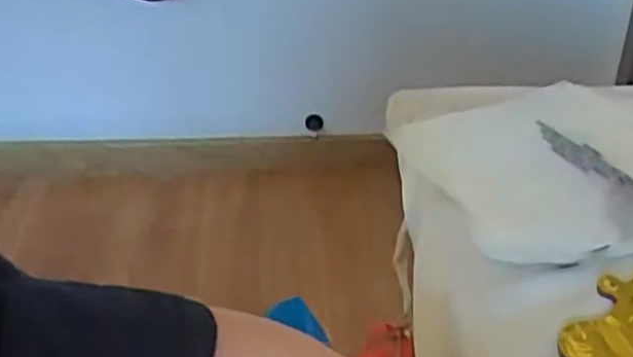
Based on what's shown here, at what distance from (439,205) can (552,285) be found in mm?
115

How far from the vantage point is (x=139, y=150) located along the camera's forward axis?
2090 millimetres

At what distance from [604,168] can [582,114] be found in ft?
0.30

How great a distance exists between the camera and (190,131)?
214.9 centimetres

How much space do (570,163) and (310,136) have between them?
55.70 inches

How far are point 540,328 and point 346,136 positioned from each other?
153.2 cm

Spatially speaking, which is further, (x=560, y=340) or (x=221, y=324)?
(x=560, y=340)

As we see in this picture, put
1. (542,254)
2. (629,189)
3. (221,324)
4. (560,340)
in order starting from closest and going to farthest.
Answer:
(221,324) → (560,340) → (542,254) → (629,189)

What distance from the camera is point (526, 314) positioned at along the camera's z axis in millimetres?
442

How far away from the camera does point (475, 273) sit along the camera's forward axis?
0.47 m

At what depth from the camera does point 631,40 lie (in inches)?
77.84

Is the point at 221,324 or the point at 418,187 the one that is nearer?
the point at 221,324

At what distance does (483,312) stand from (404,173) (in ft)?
0.57

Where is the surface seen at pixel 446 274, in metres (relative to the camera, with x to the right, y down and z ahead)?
(0.081, 0.059, 0.473)

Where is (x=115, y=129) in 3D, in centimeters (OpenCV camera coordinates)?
(-49.8, -11.8, 209.1)

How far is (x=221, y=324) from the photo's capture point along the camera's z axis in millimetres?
356

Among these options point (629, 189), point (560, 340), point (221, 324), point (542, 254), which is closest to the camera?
point (221, 324)

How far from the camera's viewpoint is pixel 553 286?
18.12 inches

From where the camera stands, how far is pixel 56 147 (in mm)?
2123

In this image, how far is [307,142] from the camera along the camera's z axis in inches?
78.19

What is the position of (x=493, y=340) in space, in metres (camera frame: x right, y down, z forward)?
(0.100, 0.091, 0.423)

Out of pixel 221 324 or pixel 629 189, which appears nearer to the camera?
pixel 221 324
